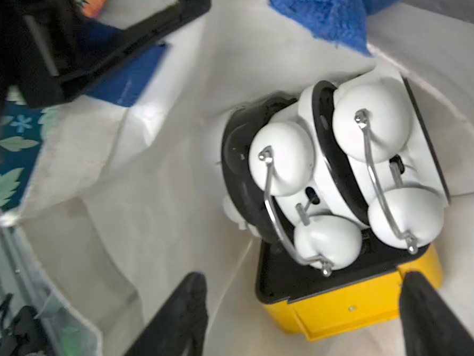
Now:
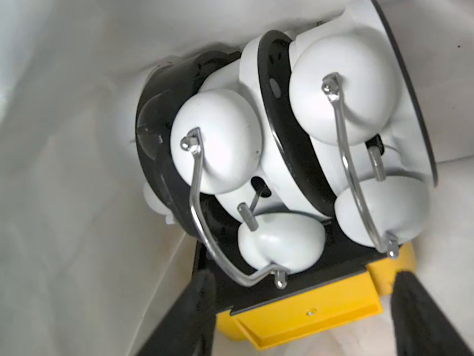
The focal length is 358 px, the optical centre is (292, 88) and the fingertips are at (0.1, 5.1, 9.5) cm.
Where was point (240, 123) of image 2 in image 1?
[299, 144]
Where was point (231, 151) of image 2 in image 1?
[293, 163]
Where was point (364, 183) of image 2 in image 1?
[387, 193]
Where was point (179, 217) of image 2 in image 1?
[253, 217]
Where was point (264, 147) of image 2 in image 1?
[315, 163]
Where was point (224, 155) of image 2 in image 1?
[287, 166]
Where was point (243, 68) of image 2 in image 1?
[300, 106]
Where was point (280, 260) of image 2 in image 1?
[326, 252]
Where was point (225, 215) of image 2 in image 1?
[284, 218]
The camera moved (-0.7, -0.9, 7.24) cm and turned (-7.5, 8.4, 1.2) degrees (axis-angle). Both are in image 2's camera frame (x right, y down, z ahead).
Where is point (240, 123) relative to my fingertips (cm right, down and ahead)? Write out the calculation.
Same point in image 1: (299, 144)
Lens distortion: small, but non-square pixels can throw off triangulation
Depth by eye ≈ 15.3 cm
Right of the camera = (x − centre x) × depth / focal length = (240 − 292) × 15.3 / 358 = -2.2 cm
Down from the camera = (y − centre y) × depth / focal length = (123 − 88) × 15.3 / 358 = 1.5 cm
Offset = (right, down, depth) − fingertips = (-2.2, 1.5, 15.3) − (0.1, 5.1, 9.5) = (-2.3, -3.6, 5.8) cm
Would closing now pinch that exact spot? no
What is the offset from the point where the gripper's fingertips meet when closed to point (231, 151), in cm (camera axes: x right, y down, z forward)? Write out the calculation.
Same point in image 1: (293, 163)
Lens distortion: small
Without the rotation = (293, 163) rotated by (7.5, -8.4, -1.2) degrees = (242, 116)
Disparity in y = 116 − 151 = -35 px
Pixels from centre = 116 − 88 = 28 px
Depth = (focal length × move down − pixels from centre × move ahead) / disparity = (358 × (-0.9) − 28 × 7.24) / (-35) = (-322.2 − 202.72) / (-35) = -524.92 / (-35) = 15.0 cm
Right of the camera ≈ -2.5 cm
Down from the camera ≈ 2.5 cm
Offset = (right, down, depth) − fingertips = (-2.5, 2.5, 15.0) − (0.1, 5.1, 9.5) = (-2.6, -2.6, 5.5) cm
Would closing now pinch that exact spot? no
